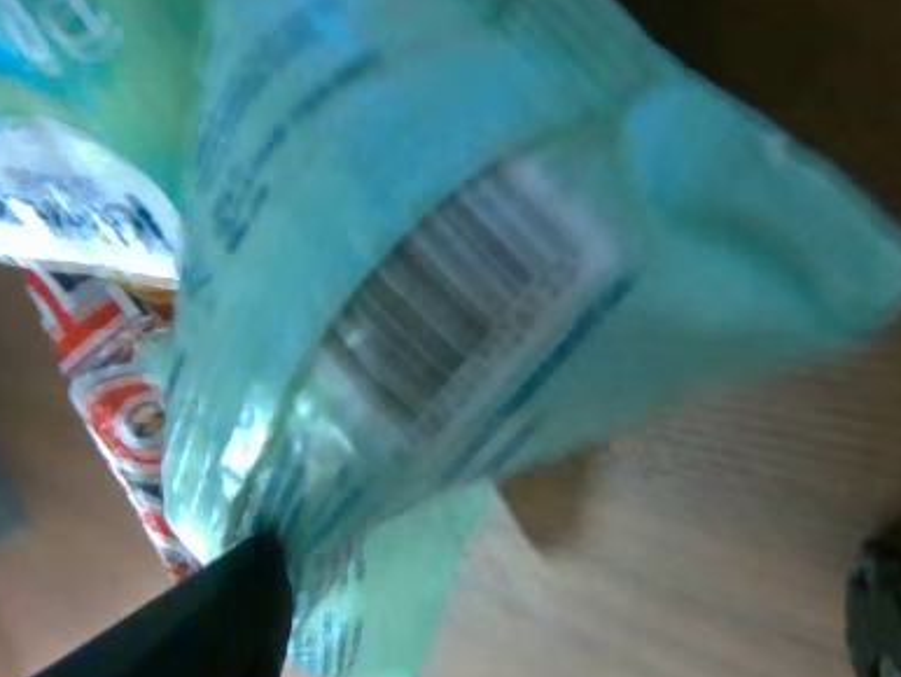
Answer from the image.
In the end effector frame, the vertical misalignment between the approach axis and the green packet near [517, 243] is 0.05m up.
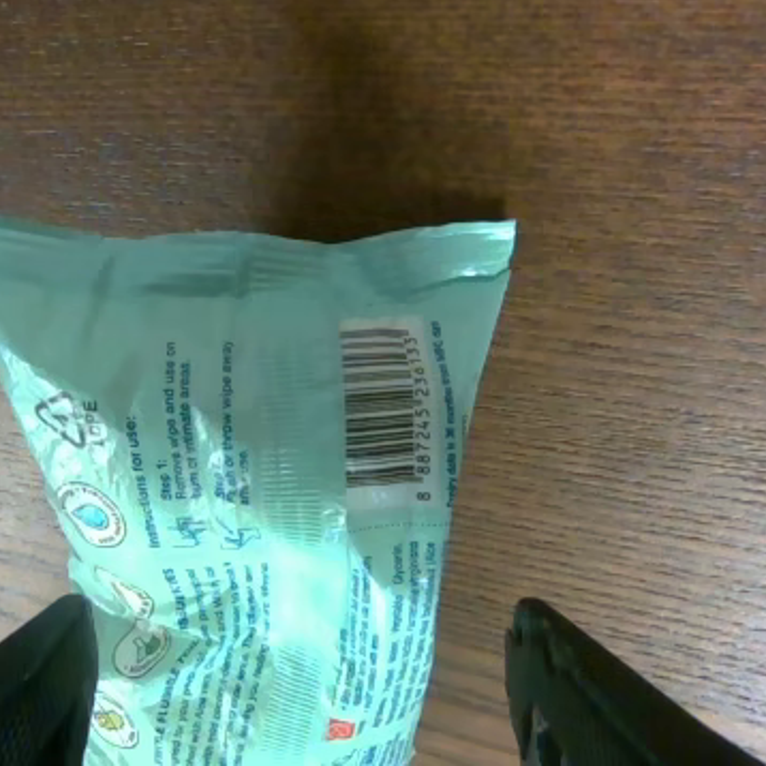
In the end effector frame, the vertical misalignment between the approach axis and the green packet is 0.03m up.
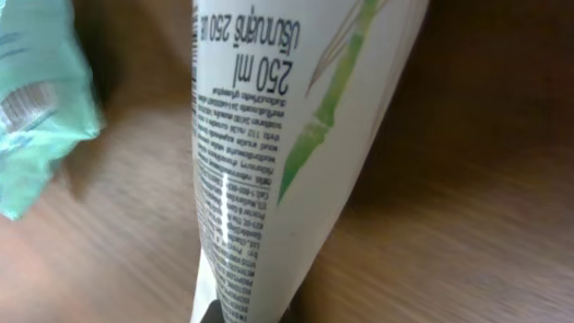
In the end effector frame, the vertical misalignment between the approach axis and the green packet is 0.04m up.
